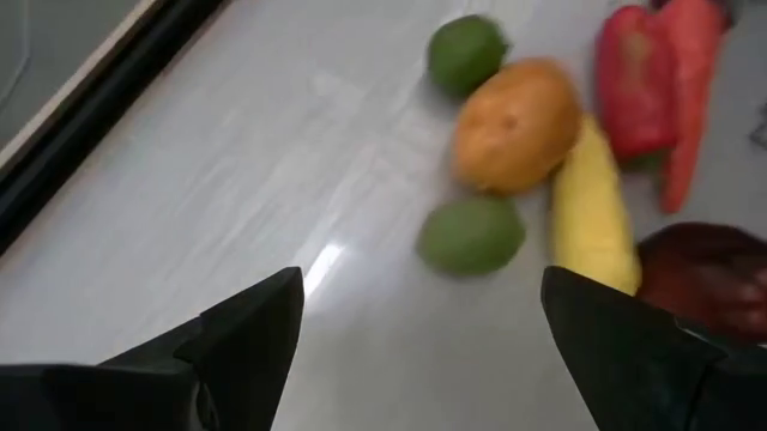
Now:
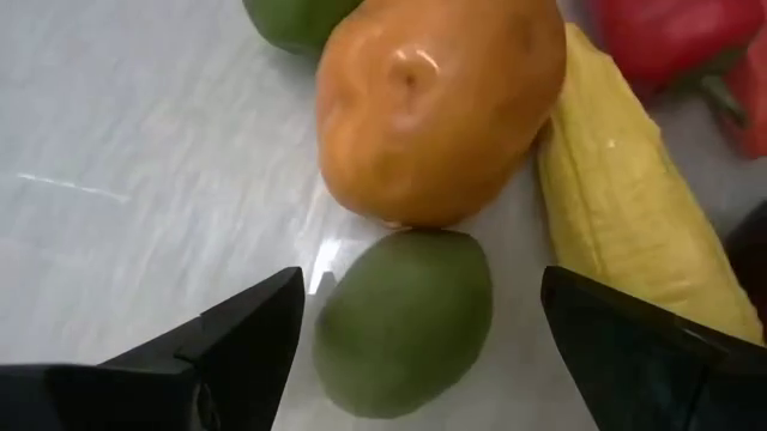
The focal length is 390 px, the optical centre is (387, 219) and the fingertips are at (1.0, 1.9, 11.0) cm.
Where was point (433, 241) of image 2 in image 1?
[494, 200]
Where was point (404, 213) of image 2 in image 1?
[491, 182]
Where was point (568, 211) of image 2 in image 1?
[562, 206]
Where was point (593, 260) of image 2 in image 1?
[568, 232]
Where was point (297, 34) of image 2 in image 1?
[452, 84]
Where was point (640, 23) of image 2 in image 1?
[622, 126]
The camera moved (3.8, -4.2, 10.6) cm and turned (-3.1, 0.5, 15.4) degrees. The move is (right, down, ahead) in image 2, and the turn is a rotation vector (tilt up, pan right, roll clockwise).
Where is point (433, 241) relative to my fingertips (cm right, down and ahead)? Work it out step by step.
Match in image 1: (494, 200)
Lens distortion: small
With the camera's turn undone = (494, 200) rotated by (3.1, -0.5, -15.4) degrees = (479, 152)
Parallax in y = 152 - 241 = -89 px
Pixels from centre = 152 - 219 = -67 px
Depth = (focal length * move down - pixels from centre * move ahead) / parallax = (390 * (-4.2) - (-67) * 10.6) / (-89) = (-1638 - (-710.2)) / (-89) = -927.8 / (-89) = 10.4 cm
Right of the camera = (x - centre x) * depth / focal length = (433 - 387) * 10.4 / 390 = 1.2 cm
Down from the camera = (y - centre y) * depth / focal length = (241 - 219) * 10.4 / 390 = 0.6 cm
From the fingertips = (right, down, depth) - fingertips = (1.2, 0.6, 10.4) - (1.0, 1.9, 11.0) = (0.2, -1.3, -0.6) cm
Would closing now pinch that exact spot? maybe
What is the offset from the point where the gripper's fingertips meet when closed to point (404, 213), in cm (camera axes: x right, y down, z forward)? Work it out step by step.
Match in image 1: (491, 182)
Lens distortion: small
With the camera's turn undone = (491, 182) rotated by (3.1, -0.5, -15.4) degrees = (472, 135)
Parallax in y = 135 - 213 = -78 px
Pixels from centre = 135 - 219 = -84 px
Depth = (focal length * move down - pixels from centre * move ahead) / parallax = (390 * (-4.2) - (-84) * 10.6) / (-78) = (-1638 - (-890.4)) / (-78) = -747.6 / (-78) = 9.6 cm
Right of the camera = (x - centre x) * depth / focal length = (404 - 387) * 9.6 / 390 = 0.4 cm
Down from the camera = (y - centre y) * depth / focal length = (213 - 219) * 9.6 / 390 = -0.1 cm
From the fingertips = (right, down, depth) - fingertips = (0.4, -0.1, 9.6) - (1.0, 1.9, 11.0) = (-0.6, -2.0, -1.4) cm
Would closing now pinch that exact spot? no
